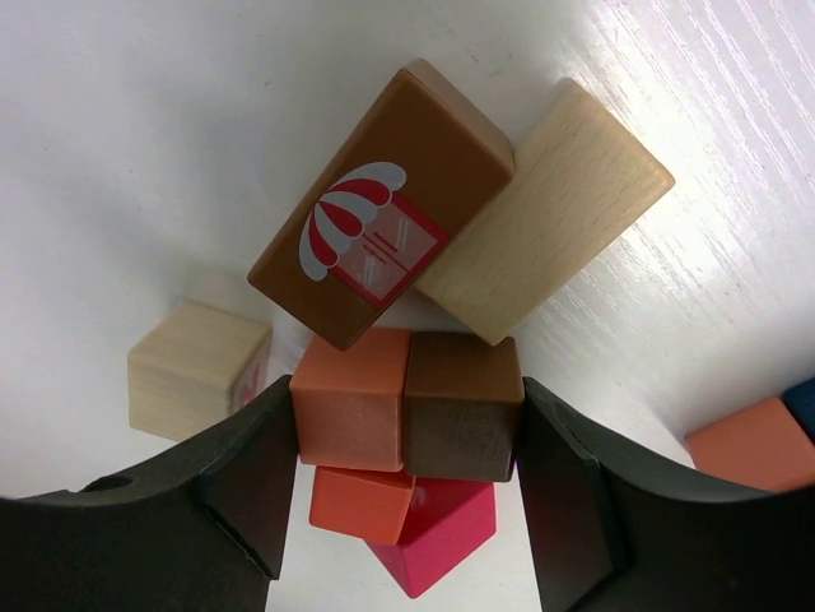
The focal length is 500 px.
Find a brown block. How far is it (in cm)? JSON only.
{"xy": [425, 160], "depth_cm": 9.7}
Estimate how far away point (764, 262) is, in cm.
12.8
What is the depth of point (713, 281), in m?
0.133
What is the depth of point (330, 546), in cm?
21.1
